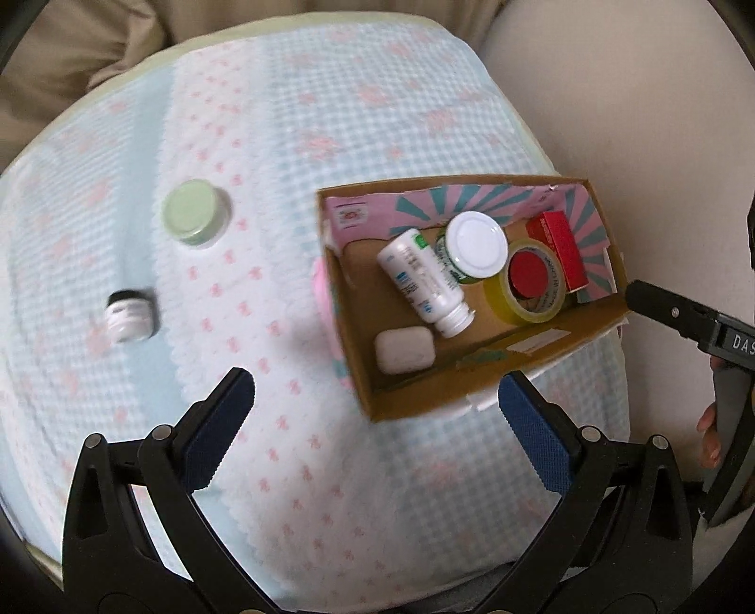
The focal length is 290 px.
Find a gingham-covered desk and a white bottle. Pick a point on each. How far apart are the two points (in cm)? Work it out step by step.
Gingham-covered desk: pixel (331, 118), depth ≈ 35.0 cm
White bottle: pixel (425, 284), depth ≈ 27.7 cm
Gap in the image plane ≈ 25.8 cm
Depth gap = 35.0 - 27.7 = 7.3 cm
Distance = sqrt(gap in the image plane^2 + depth gap^2) = sqrt(25.8^2 + 7.3^2) = 26.8 cm
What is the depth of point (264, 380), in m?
0.276
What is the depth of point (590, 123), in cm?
40.3
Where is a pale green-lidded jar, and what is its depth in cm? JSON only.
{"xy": [194, 218], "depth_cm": 26.1}
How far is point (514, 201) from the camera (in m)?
0.286
